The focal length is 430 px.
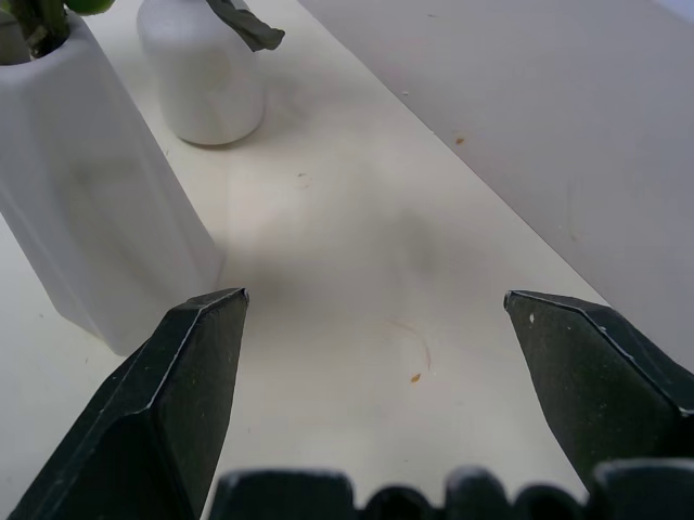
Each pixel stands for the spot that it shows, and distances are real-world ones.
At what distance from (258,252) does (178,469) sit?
19.8 cm

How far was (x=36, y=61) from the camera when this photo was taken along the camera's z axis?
0.373 ft

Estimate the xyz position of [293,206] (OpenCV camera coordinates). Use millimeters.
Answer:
(-31, -34, 280)

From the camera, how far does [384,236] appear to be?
0.27m

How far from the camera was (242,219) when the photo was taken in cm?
27.0

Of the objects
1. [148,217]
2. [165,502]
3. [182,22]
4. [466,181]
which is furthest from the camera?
[466,181]

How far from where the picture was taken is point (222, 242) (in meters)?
0.26

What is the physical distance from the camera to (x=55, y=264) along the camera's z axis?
6.26 inches

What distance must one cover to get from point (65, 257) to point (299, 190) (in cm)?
15.9

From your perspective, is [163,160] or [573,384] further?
[163,160]

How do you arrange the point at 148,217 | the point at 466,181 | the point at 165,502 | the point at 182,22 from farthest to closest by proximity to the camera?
the point at 466,181
the point at 182,22
the point at 148,217
the point at 165,502

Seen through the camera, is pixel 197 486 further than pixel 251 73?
No

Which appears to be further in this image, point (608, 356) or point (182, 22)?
point (182, 22)

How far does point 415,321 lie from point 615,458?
0.562 feet

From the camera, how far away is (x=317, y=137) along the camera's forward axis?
12.63 inches

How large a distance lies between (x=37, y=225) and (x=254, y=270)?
4.66 inches

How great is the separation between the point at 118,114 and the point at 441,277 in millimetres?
188

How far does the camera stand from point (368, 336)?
0.755 feet

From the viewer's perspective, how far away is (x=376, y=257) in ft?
0.86

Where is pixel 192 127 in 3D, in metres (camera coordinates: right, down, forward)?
(-0.100, -0.088, 0.286)

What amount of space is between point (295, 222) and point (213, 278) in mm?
68

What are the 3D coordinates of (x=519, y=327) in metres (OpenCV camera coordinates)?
(0.041, 0.016, 0.098)

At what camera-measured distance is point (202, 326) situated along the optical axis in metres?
0.07
